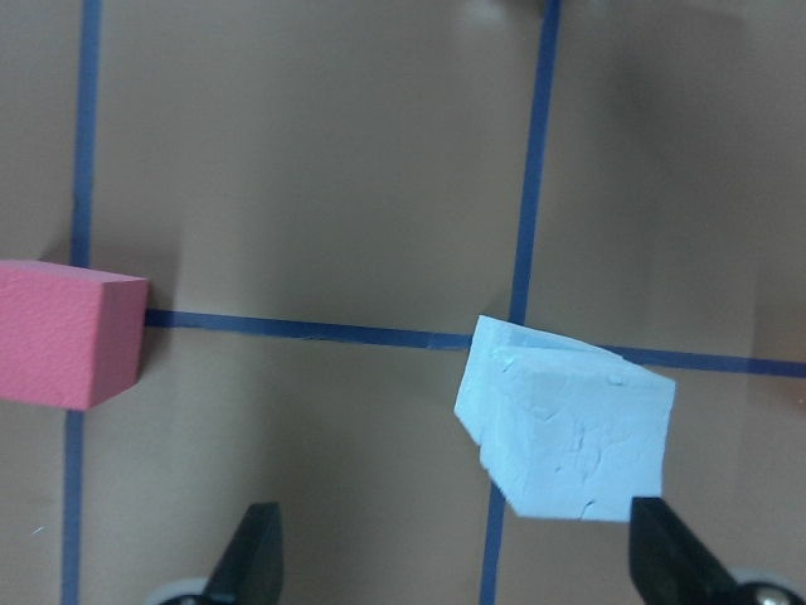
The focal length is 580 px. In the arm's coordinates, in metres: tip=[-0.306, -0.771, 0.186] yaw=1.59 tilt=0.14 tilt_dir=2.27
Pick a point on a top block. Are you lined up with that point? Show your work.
Top block: pixel (71, 322)
Where the gripper would land: (396, 397)
Gap right in the picture ≈ -0.150 m
Gap up in the picture ≈ 0.051 m
Picture right, in the arm's axes = (cos(yaw), sin(yaw)) = (cos(1.59), sin(1.59)) = (-0.019, 1.000)
Picture up, in the arm's axes = (-sin(yaw), cos(yaw)) = (-1.000, -0.019)
Move = gap right × picture right + gap up × picture up = -0.150 × (-0.019, 1.000) + 0.051 × (-1.000, -0.019) = (-0.048, -0.151) m
Target = tip + move = (-0.306, -0.771) + (-0.048, -0.151) = (-0.354, -0.922) m
Length of the move = √((-0.048)² + (-0.151)²) = 0.158 m
Lined up (within 0.02 m)? 0.158 ≥ 0.02, so no
